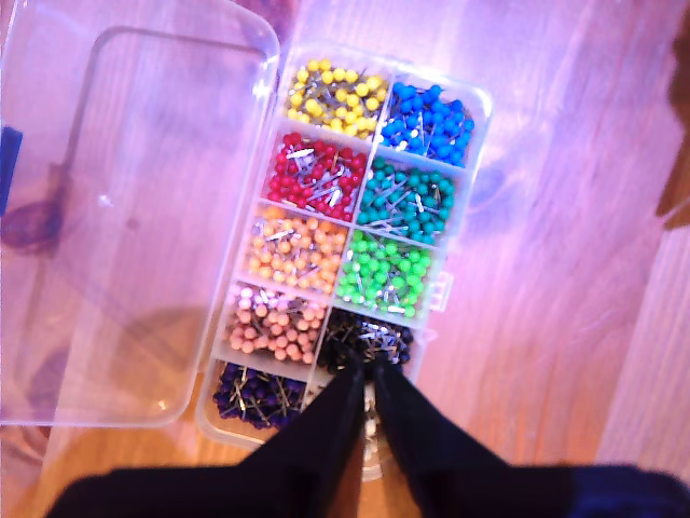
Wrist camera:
the spot at pixel (122, 229) camera range	16.5 cm
the spot at pixel (516, 101) depth	16.4 cm
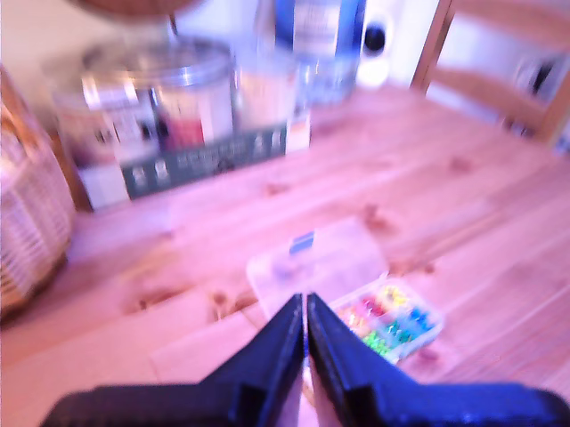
the spot at pixel (530, 69) camera range	68.7 cm
the spot at pixel (137, 313) depth	36.0 cm
